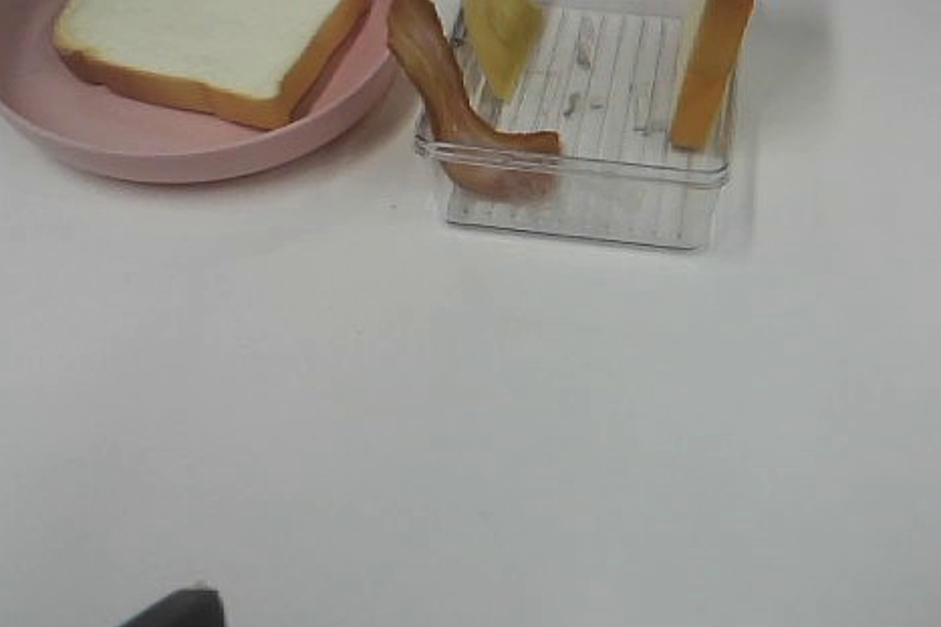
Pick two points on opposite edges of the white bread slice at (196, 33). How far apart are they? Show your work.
Real span ~ 12.9 cm
Endpoints: (60, 13), (329, 54)
Apparent span = sqrt((329 - 60)**2 + (54 - 13)**2) = 272 px
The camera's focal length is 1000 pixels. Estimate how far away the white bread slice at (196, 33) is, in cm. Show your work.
Distance = focal length * real span / apparent span = 1000 * 12.9 / 272 = 47.4 cm
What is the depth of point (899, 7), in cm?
54.9
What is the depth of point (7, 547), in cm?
35.1
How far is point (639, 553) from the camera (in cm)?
35.5
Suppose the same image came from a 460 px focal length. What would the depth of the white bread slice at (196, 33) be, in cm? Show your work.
Distance = focal length * real span / apparent span = 460 * 12.9 / 272 = 21.8 cm
